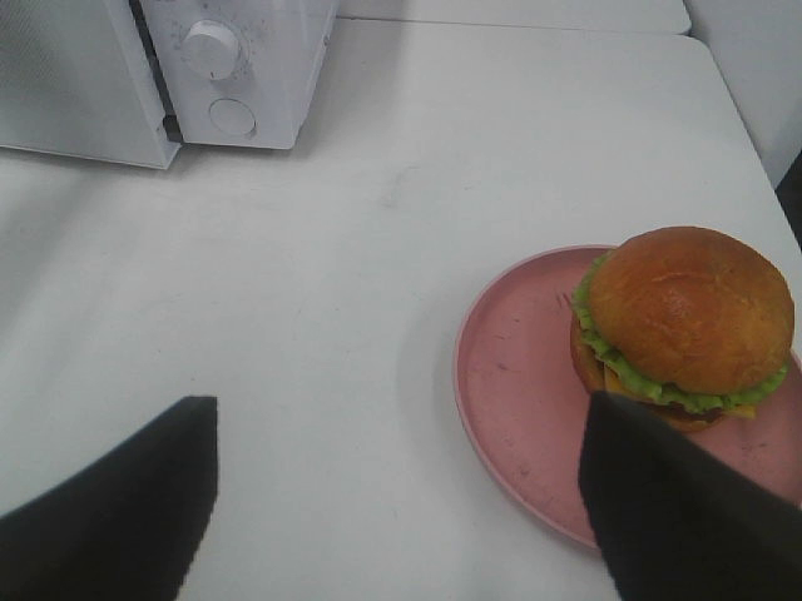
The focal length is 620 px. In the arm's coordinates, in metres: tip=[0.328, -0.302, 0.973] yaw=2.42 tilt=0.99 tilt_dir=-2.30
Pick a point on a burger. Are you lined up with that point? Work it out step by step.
Burger: at (683, 323)
Spot straight below the gripper: below the picture
Gap right in the picture ≈ 0.140 m
Gap up in the picture ≈ 0.110 m
Picture right, in the arm's axes = (cos(yaw), sin(yaw)) = (cos(2.42), sin(2.42)) = (-0.751, 0.661)
Picture up, in the arm's axes = (-sin(yaw), cos(yaw)) = (-0.661, -0.751)
Move = gap right × picture right + gap up × picture up = 0.140 × (-0.751, 0.661) + 0.110 × (-0.661, -0.751) = (-0.178, 0.010) m
Goal = tip + move = (0.328, -0.302) + (-0.178, 0.010) = (0.150, -0.292) m
Length of the move = √((-0.178)² + 0.010²) = 0.178 m
Lined up (within 0.02 m)? 0.178 ≥ 0.02, so no
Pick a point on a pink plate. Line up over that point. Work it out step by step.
Pink plate: at (520, 388)
Spot straight below the gripper: below the picture
Gap right in the picture ≈ 0.084 m
Gap up in the picture ≈ 0.124 m
Picture right, in the arm's axes = (cos(yaw), sin(yaw)) = (cos(2.42), sin(2.42)) = (-0.751, 0.661)
Picture up, in the arm's axes = (-sin(yaw), cos(yaw)) = (-0.661, -0.751)
Move = gap right × picture right + gap up × picture up = 0.084 × (-0.751, 0.661) + 0.124 × (-0.661, -0.751) = (-0.145, -0.038) m
Goal = tip + move = (0.328, -0.302) + (-0.145, -0.038) = (0.183, -0.340) m
Length of the move = √((-0.145)² + (-0.038)²) = 0.150 m
Lined up before the move (within 0.02 m)? 0.150 ≥ 0.02, so no
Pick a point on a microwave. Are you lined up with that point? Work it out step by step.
Microwave: at (238, 63)
Spot straight below the gripper: below the picture
Gap right in the picture ≈ -0.109 m
Gap up in the picture ≈ 0.349 m
Picture right, in the arm's axes = (cos(yaw), sin(yaw)) = (cos(2.42), sin(2.42)) = (-0.751, 0.661)
Picture up, in the arm's axes = (-sin(yaw), cos(yaw)) = (-0.661, -0.751)
Move = gap right × picture right + gap up × picture up = -0.109 × (-0.751, 0.661) + 0.349 × (-0.661, -0.751) = (-0.149, -0.334) m
Goal = tip + move = (0.328, -0.302) + (-0.149, -0.334) = (0.179, -0.636) m
Length of the move = √((-0.149)² + (-0.334)²) = 0.366 m
Lined up (within 0.02 m)? 0.366 ≥ 0.02, so no
